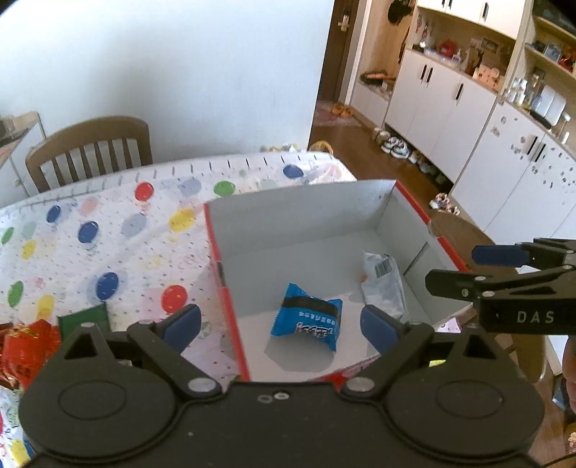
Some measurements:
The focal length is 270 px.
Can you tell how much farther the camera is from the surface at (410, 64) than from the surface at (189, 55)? From the viewpoint, the surface at (410, 64) is farther than the surface at (189, 55) by approximately 86.5 centimetres.
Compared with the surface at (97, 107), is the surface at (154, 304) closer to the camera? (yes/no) Yes.
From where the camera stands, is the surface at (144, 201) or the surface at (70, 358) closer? Measured from the camera, the closer of the surface at (144, 201) and the surface at (70, 358) is the surface at (70, 358).
